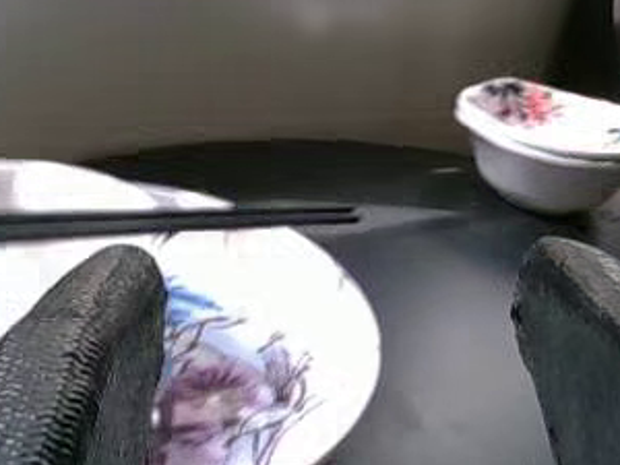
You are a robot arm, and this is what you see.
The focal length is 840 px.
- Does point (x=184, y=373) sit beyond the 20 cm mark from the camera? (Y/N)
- Y
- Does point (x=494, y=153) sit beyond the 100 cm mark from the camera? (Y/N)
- N
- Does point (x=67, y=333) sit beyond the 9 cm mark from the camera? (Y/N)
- N
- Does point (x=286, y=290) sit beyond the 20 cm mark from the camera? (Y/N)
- Y
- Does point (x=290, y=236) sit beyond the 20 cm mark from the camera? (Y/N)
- Y
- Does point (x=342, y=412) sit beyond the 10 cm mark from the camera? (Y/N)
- Y
